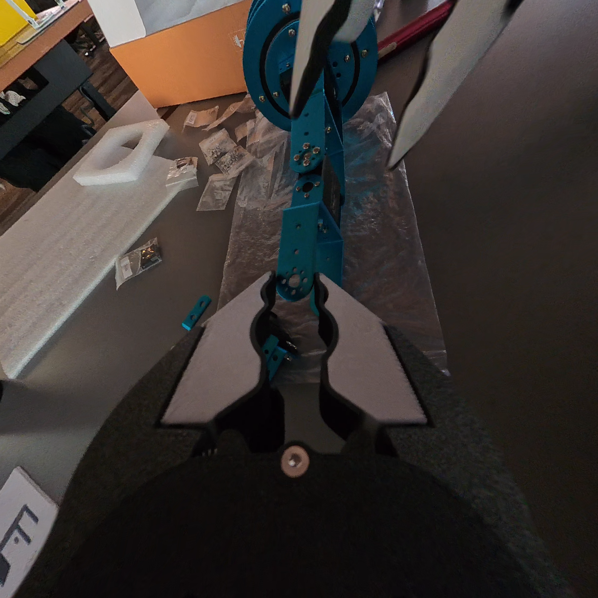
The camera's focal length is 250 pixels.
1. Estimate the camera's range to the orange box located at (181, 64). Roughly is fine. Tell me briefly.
About 365 millimetres.
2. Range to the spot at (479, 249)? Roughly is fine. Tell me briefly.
183 millimetres, roughly.
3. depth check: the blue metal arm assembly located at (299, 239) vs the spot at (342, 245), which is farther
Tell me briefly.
That's the spot at (342, 245).
